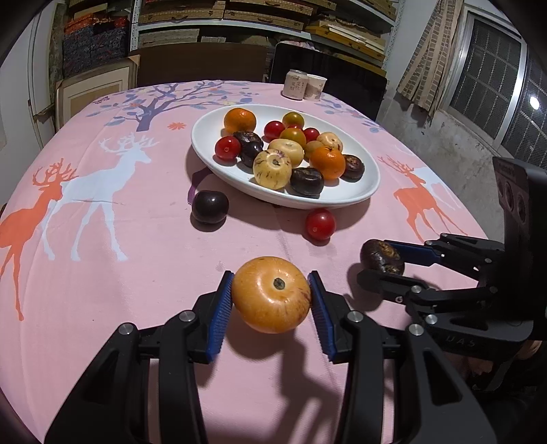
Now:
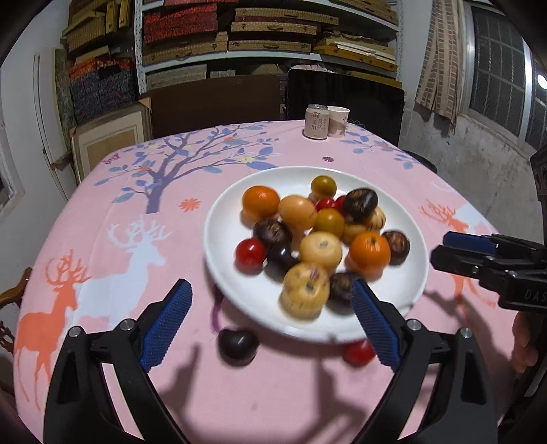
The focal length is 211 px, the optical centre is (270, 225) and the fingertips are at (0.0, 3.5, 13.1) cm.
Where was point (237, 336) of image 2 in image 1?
[210, 196]
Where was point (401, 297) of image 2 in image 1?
[355, 195]
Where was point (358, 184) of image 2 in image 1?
[325, 126]
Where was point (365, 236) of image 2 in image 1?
[323, 148]
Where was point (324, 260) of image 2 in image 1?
[288, 154]
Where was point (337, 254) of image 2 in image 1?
[299, 154]
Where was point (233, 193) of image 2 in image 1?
[217, 113]
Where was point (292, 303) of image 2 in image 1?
[260, 174]
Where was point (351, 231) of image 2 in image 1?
[312, 146]
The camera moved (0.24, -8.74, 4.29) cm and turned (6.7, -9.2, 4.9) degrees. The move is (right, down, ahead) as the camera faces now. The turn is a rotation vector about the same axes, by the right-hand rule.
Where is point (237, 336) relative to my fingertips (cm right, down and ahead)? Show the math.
In image 1: (210, 196)
Lens distortion: too large to triangulate
Estimated depth ≈ 14.2 cm
Right of the camera ≈ -2.5 cm
Down from the camera ≈ 8.4 cm
From the fingertips = (right, down, depth) − fingertips = (-2.5, 8.4, 14.2) − (0.0, 3.5, 13.1) = (-2.5, 4.9, 1.1) cm
Between the fingers? no
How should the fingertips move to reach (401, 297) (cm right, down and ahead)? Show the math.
In image 1: (355, 195)
Lens distortion: too large to triangulate
Estimated depth ≈ 16.8 cm
Right of the camera ≈ 12.9 cm
Down from the camera ≈ 7.1 cm
From the fingertips = (right, down, depth) − fingertips = (12.9, 7.1, 16.8) − (0.0, 3.5, 13.1) = (12.9, 3.6, 3.7) cm
Between the fingers? no
